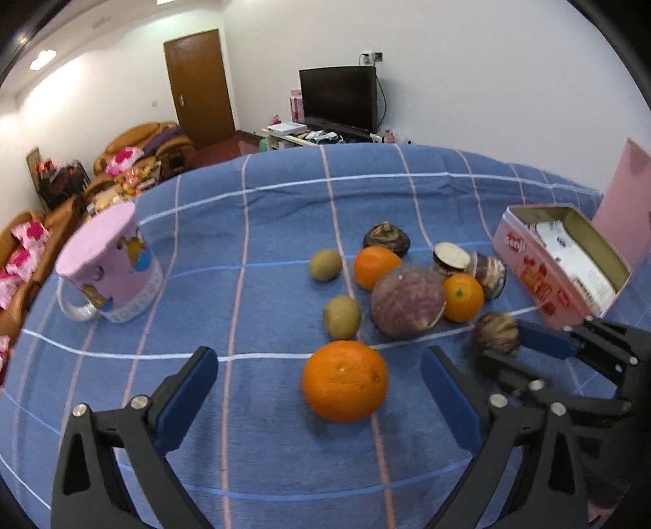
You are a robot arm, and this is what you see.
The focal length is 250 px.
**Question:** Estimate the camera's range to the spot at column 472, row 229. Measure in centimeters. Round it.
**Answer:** Close to 24 centimeters.

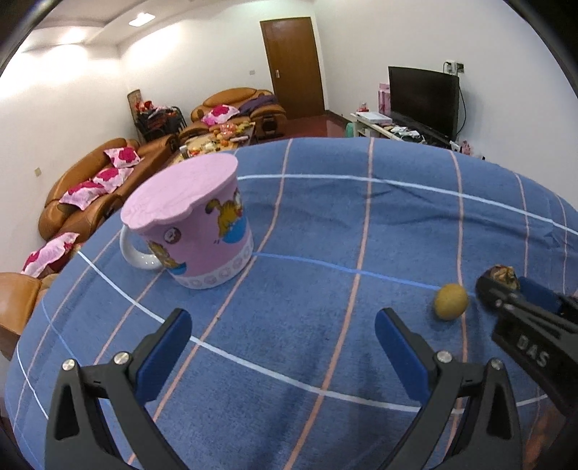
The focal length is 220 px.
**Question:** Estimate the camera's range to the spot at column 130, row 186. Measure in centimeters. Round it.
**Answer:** Close to 171 centimeters.

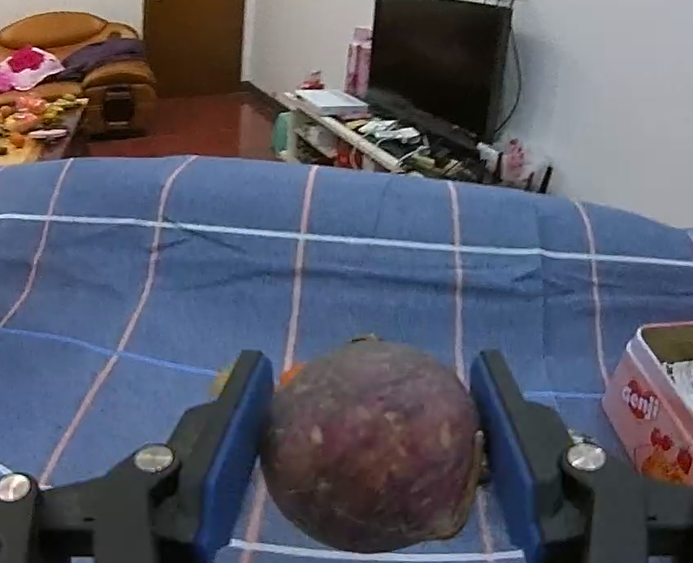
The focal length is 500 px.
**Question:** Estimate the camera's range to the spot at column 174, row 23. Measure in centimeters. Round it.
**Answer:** Close to 357 centimeters.

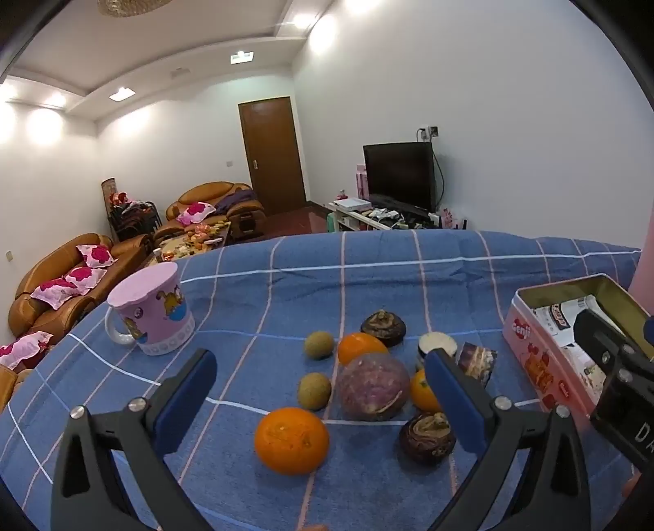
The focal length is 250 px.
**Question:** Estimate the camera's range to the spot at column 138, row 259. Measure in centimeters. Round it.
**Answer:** Close to 240 centimeters.

